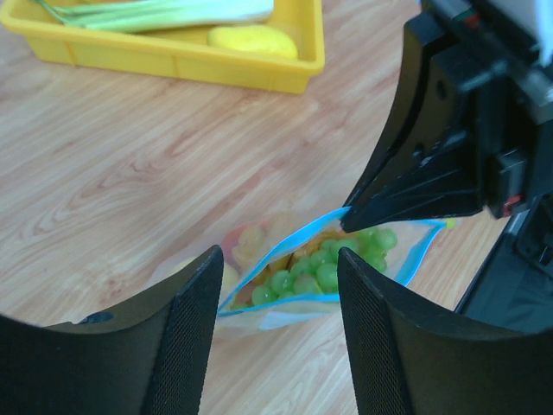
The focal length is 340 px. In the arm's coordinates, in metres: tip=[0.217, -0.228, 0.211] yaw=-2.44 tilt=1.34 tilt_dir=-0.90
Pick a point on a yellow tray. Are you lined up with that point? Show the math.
Yellow tray: pixel (181, 63)
Where the gripper would land if lowered vertically: (251, 324)
Offset right in the image ≈ -0.104 m
Offset up in the image ≈ 0.299 m
Image right, in the arm's axes = (cos(yaw), sin(yaw)) = (cos(-2.44), sin(-2.44)) = (-0.764, -0.645)
Image up, in the arm's axes = (-sin(yaw), cos(yaw)) = (0.645, -0.764)
Move = offset right * image right + offset up * image up = -0.104 * (-0.764, -0.645) + 0.299 * (0.645, -0.764) = (0.272, -0.161) m
Target = tip + move = (0.217, -0.228) + (0.272, -0.161) = (0.489, -0.389) m
Length of the move = sqrt(0.272^2 + (-0.161)^2) = 0.316 m
Lined up (within 0.02 m)? 0.316 >= 0.02, so no
